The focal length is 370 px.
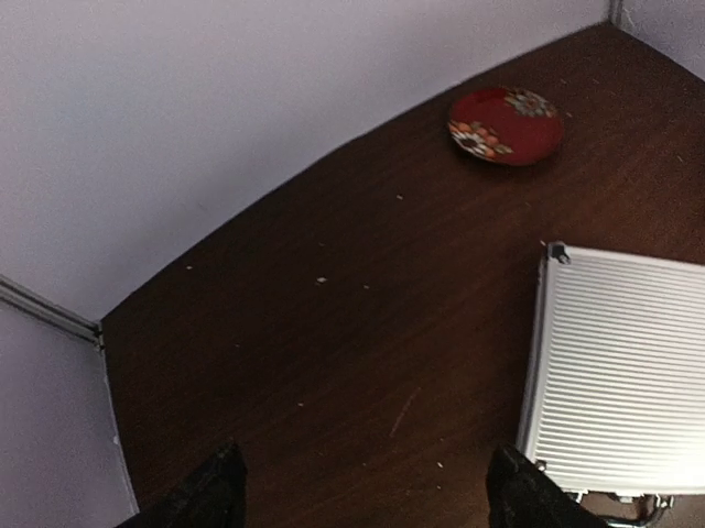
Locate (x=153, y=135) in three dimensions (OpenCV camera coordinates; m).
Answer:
(-0.248, -0.166, 0.373)

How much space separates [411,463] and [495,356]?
5.03 inches

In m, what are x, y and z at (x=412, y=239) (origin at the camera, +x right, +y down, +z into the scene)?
(0.057, -0.041, 0.414)

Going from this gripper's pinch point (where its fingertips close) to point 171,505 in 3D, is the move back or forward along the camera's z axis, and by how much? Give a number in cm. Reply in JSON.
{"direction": "back", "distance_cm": 3.4}

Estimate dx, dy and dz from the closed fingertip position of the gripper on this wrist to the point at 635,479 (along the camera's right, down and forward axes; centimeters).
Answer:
(20.4, 10.0, 10.5)

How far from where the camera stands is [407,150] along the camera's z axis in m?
0.476

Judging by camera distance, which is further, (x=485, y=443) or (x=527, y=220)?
(x=527, y=220)

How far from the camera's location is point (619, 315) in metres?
0.254

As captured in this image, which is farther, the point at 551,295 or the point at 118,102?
the point at 118,102

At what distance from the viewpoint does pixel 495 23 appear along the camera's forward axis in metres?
0.466

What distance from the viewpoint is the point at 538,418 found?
9.56 inches

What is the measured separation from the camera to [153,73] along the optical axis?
12.52 inches

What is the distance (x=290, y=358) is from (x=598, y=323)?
30.5cm

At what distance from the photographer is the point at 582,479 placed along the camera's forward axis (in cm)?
21.2

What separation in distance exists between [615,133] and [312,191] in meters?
0.430

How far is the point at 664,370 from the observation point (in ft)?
0.733

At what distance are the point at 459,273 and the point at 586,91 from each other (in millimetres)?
371

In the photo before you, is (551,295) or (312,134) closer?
(551,295)

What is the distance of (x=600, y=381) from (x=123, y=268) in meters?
0.605

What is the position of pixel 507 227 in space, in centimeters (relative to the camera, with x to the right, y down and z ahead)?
(16.1, -5.4, 38.8)

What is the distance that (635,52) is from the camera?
462 mm

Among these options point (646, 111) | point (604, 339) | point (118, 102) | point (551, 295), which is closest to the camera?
point (604, 339)

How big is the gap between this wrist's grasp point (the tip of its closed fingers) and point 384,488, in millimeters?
258

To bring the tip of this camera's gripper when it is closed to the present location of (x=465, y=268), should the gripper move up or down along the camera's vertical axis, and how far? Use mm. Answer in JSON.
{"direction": "up", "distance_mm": 60}

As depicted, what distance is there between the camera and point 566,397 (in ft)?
0.795

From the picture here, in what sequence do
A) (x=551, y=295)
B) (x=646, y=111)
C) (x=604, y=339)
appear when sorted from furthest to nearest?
(x=646, y=111), (x=551, y=295), (x=604, y=339)

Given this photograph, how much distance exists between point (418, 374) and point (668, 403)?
0.231m
